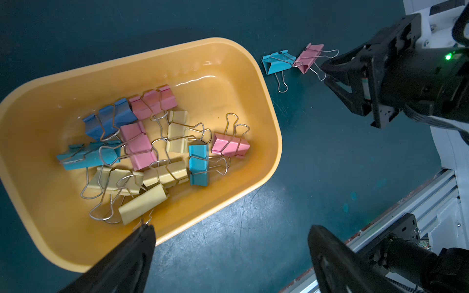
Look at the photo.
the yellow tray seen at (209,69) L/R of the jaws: left
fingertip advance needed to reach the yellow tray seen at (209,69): 0.180m
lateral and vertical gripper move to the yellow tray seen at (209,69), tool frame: left by 0.032m, then up by 0.069m
